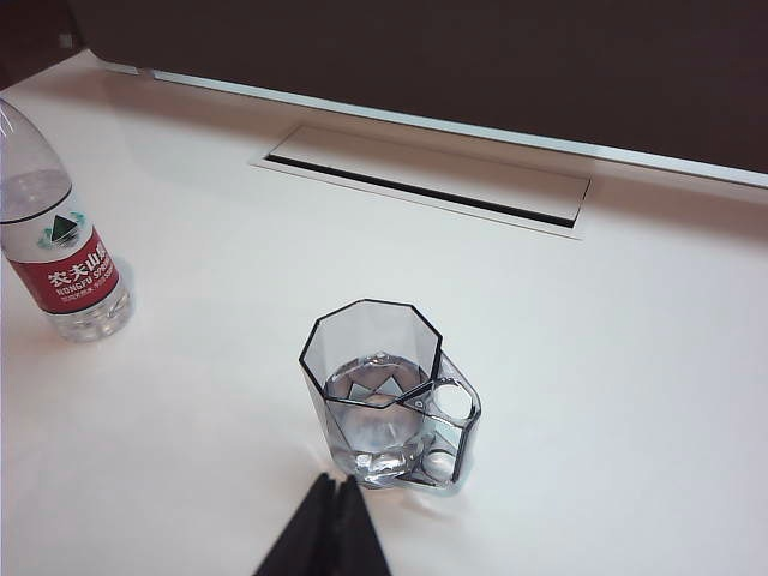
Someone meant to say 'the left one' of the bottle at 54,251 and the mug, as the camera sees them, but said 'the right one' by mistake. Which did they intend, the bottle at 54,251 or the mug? The bottle.
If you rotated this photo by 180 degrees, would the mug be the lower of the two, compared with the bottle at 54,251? No.
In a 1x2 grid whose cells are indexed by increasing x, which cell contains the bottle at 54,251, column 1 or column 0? Column 0.
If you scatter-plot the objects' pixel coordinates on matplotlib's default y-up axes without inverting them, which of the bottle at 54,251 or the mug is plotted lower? The bottle.
